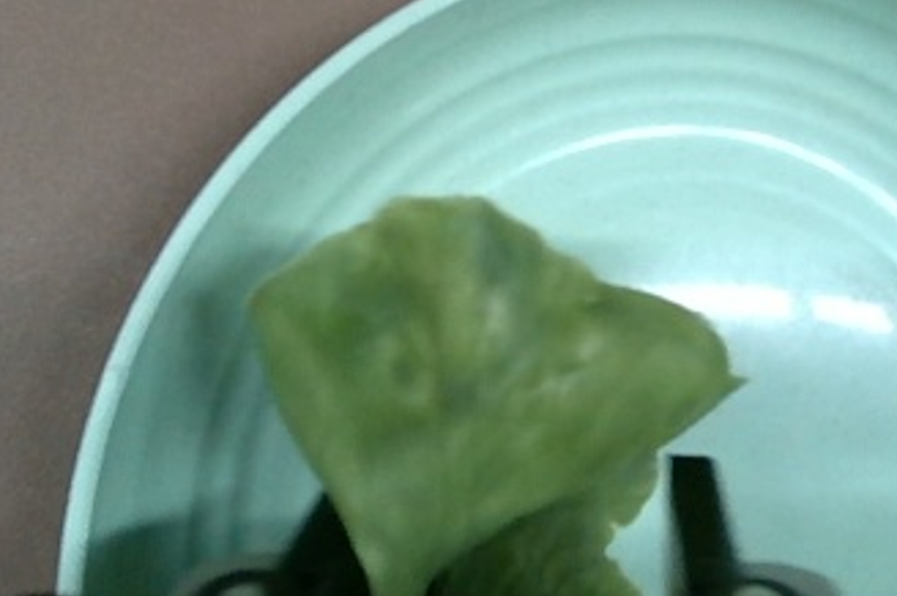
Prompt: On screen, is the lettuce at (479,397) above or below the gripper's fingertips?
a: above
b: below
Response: a: above

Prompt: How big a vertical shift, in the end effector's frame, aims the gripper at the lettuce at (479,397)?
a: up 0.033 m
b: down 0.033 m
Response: a: up 0.033 m

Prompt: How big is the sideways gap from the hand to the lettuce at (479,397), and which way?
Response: left 0.004 m

